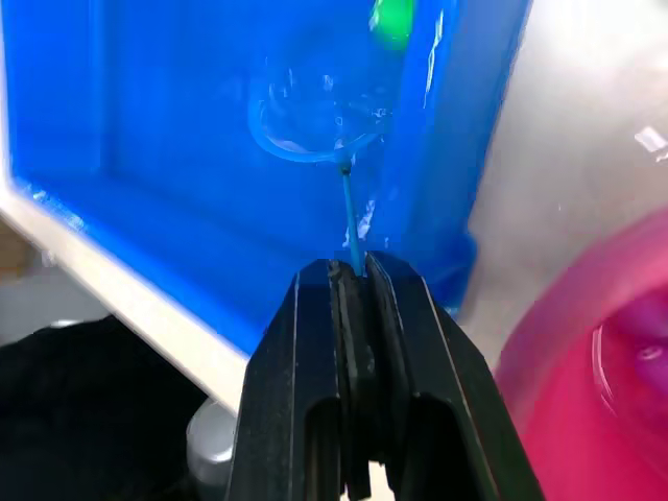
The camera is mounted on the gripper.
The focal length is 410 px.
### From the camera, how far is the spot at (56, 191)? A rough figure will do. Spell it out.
Two hundred forty-five millimetres

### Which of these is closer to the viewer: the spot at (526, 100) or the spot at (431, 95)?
The spot at (431, 95)

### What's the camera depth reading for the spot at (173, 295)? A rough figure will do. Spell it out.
One hundred sixty-eight millimetres

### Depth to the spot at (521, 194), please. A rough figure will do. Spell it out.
One hundred sixty millimetres

